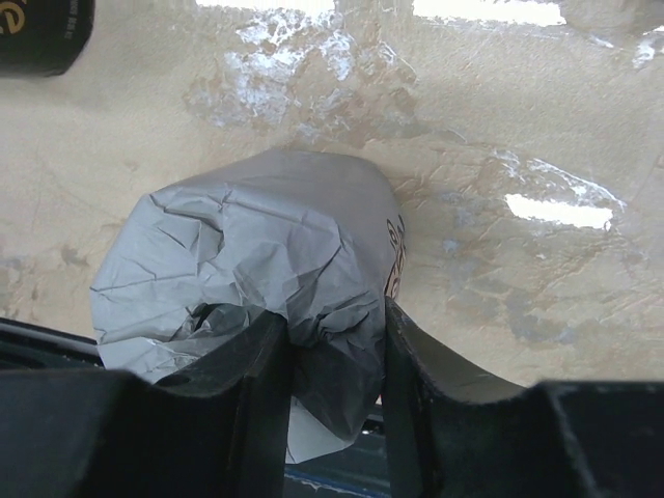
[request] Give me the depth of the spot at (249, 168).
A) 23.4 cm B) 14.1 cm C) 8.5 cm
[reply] B
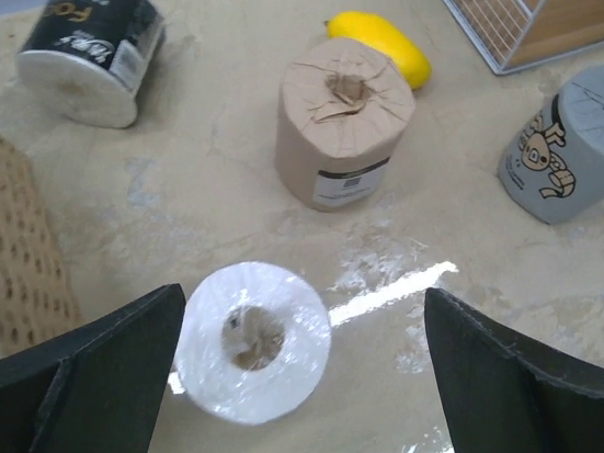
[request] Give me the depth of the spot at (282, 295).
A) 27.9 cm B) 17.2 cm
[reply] A
